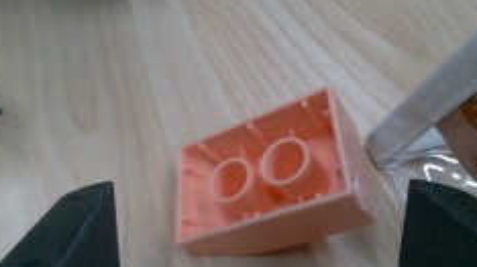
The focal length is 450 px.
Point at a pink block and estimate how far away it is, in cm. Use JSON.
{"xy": [272, 176], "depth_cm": 11.5}
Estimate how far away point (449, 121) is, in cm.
11.3
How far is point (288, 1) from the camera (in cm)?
18.4
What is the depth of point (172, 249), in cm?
12.3
